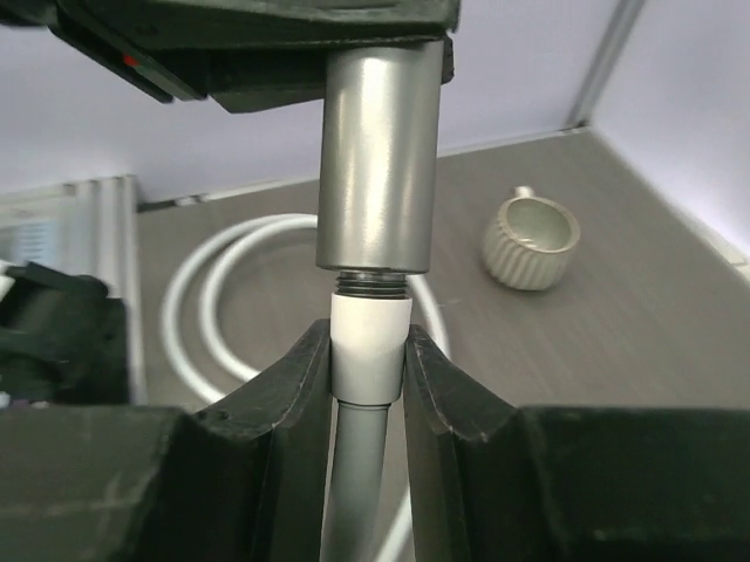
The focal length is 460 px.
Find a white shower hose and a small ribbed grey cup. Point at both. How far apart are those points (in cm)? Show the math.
White shower hose: pixel (249, 234), depth ≈ 53.5 cm
Small ribbed grey cup: pixel (540, 254), depth ≈ 47.0 cm
Offset in the image plane ≈ 31.8 cm
Depth offset = 53.5 - 47.0 = 6.5 cm
Straight-line distance = sqrt(offset in the image plane^2 + depth offset^2) = sqrt(31.8^2 + 6.5^2) = 32.5 cm
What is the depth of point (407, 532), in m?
0.37
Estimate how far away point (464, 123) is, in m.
0.73
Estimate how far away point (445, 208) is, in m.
0.61
